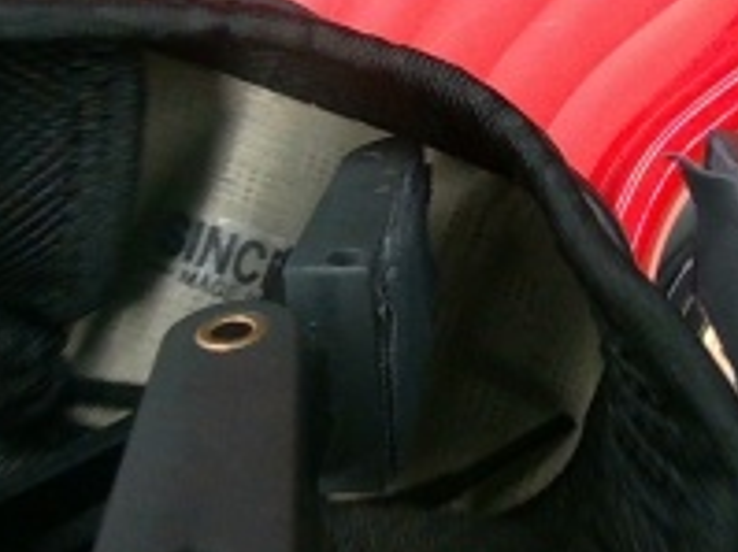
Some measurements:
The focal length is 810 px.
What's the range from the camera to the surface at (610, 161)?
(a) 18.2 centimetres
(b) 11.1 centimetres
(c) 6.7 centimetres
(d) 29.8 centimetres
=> (a)
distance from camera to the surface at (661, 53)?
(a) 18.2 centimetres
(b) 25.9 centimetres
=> (a)
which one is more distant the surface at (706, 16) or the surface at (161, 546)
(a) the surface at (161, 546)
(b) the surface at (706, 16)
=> (b)
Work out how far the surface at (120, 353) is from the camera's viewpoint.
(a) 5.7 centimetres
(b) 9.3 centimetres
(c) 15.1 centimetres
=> (c)
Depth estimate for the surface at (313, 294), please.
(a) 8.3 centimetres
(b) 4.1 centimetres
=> (a)
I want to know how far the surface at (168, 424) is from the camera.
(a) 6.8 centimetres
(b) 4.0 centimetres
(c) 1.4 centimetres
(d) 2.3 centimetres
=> (a)
